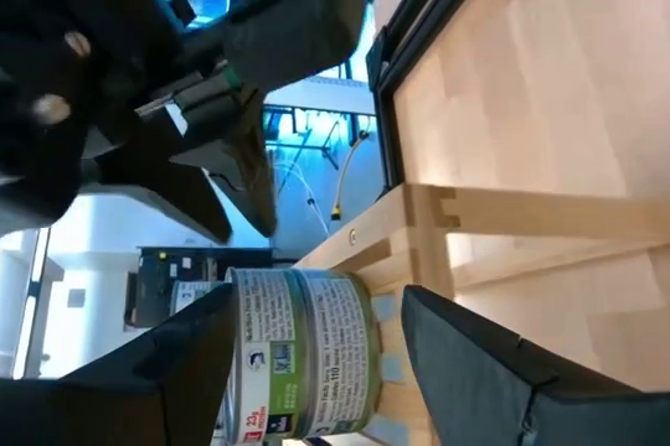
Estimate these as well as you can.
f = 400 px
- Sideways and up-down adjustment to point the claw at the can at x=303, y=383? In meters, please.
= left: 0.003, down: 0.068
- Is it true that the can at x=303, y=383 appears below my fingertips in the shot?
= yes
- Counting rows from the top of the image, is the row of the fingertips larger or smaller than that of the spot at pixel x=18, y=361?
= smaller
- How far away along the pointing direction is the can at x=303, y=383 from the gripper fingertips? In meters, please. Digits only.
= 0.044
